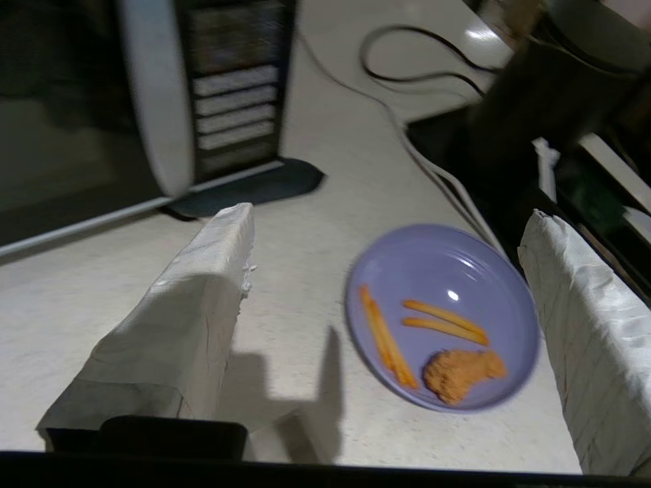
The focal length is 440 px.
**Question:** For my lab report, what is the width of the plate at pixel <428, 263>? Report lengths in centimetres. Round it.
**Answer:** Roughly 19 centimetres.

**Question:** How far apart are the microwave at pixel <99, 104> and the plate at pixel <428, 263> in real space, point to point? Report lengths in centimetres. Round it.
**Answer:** Around 32 centimetres, point to point.

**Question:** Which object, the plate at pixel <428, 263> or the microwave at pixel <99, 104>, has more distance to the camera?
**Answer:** That would be the plate.

